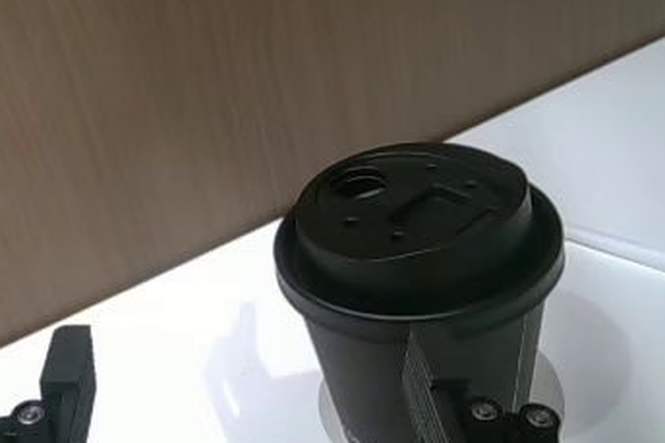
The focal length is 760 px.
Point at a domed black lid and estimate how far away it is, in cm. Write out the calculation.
Location: (406, 229)
Edges: (281, 231), (561, 231)
Size in the image = 561 - 281 = 280 px
Actual size: about 8.1 cm
Distance = focal length * actual size / size in the image = 760 * 8.1 / 280 = 22.0 cm
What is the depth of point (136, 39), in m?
0.364
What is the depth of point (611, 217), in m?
0.365
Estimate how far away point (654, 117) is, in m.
0.440
